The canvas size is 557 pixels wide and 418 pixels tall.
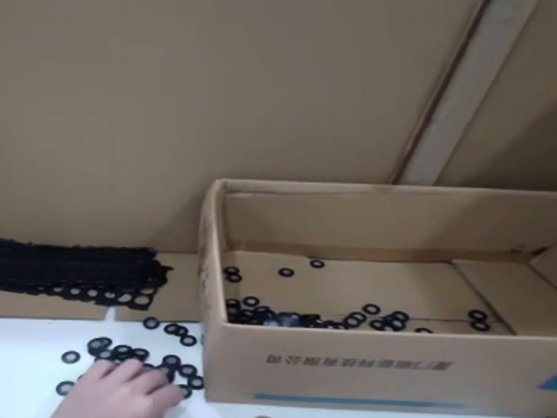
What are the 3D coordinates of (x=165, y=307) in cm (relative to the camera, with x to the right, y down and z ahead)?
(-13.3, 15.5, 49.7)

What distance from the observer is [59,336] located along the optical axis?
1.380ft

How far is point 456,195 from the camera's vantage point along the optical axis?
62.3cm

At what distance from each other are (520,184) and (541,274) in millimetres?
163

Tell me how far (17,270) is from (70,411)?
0.305 metres

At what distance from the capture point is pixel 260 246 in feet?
2.001

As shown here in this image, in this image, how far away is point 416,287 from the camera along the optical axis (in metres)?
0.610

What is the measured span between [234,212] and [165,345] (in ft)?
0.785

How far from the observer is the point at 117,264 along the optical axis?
0.564 meters

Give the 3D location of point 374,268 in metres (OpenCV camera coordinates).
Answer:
(0.127, 0.112, 0.636)

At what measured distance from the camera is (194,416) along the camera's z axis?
36.2 cm

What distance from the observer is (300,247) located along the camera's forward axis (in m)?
0.625

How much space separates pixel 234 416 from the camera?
0.373 meters

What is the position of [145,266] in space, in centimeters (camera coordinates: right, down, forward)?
(-18.0, 10.4, 57.0)

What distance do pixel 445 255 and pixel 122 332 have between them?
0.464 meters

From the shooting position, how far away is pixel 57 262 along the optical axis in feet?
1.770
